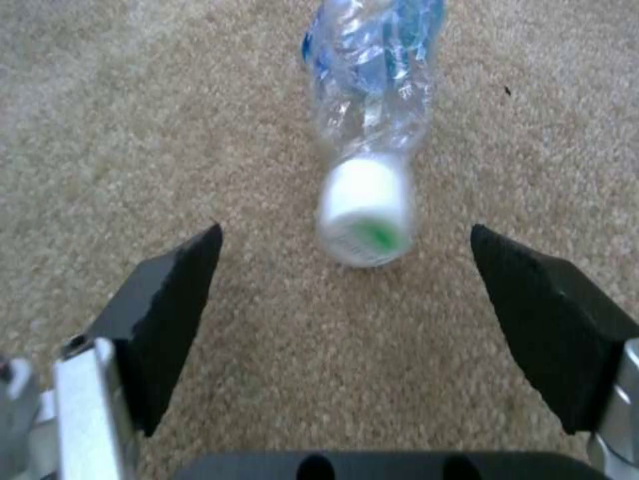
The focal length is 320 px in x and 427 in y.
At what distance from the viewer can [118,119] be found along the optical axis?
159mm

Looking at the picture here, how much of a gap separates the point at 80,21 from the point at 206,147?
4.63 inches

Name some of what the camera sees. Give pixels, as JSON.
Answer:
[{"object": "plastic bottle", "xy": [372, 101]}]

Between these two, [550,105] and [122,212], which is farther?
[550,105]

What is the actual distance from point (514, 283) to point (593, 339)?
28 mm

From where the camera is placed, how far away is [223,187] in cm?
14.3

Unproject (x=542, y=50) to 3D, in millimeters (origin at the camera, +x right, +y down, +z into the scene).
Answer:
(138, -88, 198)

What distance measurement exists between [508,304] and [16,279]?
17.6cm

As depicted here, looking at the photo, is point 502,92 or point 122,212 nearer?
point 122,212

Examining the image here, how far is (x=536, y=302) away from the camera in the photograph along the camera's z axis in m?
0.091

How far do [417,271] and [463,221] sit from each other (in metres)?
0.030

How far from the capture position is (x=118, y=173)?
0.474 feet

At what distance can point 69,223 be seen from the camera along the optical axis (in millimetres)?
132

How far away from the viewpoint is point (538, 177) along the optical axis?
6.00 inches

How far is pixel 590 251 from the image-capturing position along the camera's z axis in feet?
0.445

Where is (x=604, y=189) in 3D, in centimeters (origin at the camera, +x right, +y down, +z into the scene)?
(13.5, -1.8, 15.1)

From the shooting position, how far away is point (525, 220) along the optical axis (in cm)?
14.1
